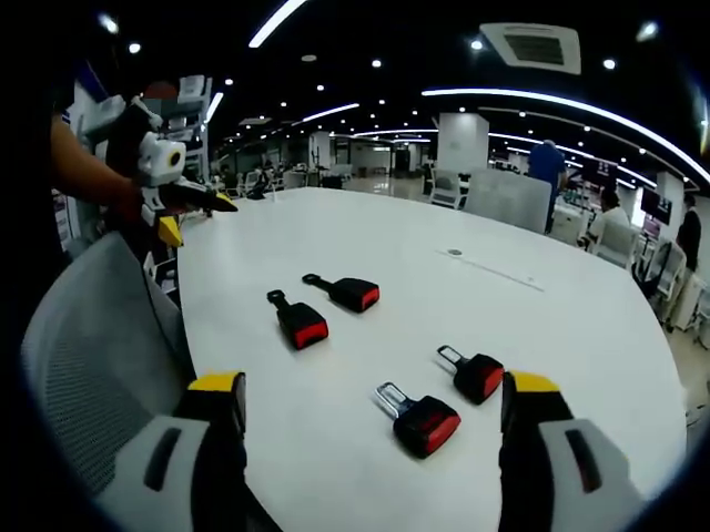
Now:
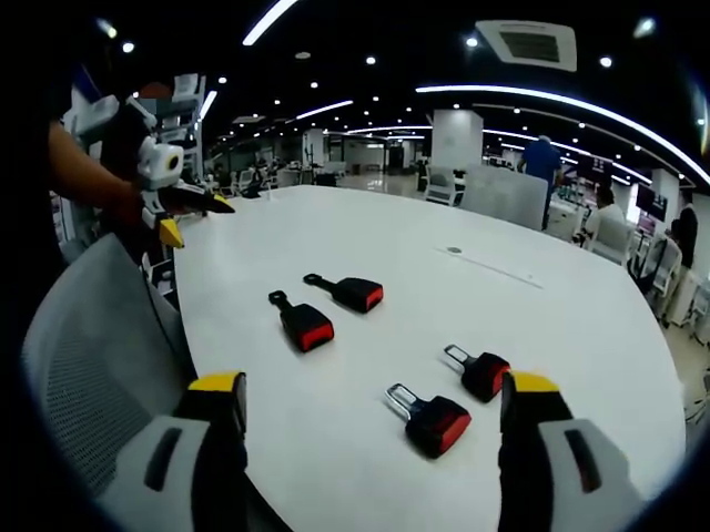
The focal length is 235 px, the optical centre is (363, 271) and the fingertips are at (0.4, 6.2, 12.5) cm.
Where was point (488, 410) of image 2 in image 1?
[479, 412]
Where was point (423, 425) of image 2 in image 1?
[409, 425]
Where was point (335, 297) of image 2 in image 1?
[332, 297]
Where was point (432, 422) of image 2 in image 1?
[418, 422]
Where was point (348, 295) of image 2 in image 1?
[345, 295]
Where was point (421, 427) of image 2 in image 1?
[408, 426]
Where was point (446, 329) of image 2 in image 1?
[441, 330]
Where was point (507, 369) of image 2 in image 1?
[502, 370]
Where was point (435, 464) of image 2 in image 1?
[422, 465]
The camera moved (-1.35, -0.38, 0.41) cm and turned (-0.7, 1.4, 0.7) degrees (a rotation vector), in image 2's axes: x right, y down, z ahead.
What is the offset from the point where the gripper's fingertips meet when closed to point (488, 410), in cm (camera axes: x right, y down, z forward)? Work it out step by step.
In image 1: (479, 412)
Lens distortion: too large to triangulate
Estimated depth: about 18.8 cm
Right of the camera: about 13.1 cm
Down from the camera: about 14.6 cm
Offset = (right, down, depth) - fingertips = (13.1, 14.6, 18.8) - (0.4, 6.2, 12.5) = (12.7, 8.4, 6.3) cm
Between the fingers? no
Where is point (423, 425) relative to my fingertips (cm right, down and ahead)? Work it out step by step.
In image 1: (409, 425)
Lens distortion: too large to triangulate
Estimated depth: about 16.1 cm
Right of the camera: about 5.0 cm
Down from the camera: about 13.0 cm
Offset = (right, down, depth) - fingertips = (5.0, 13.0, 16.1) - (0.4, 6.2, 12.5) = (4.6, 6.8, 3.6) cm
Between the fingers? no
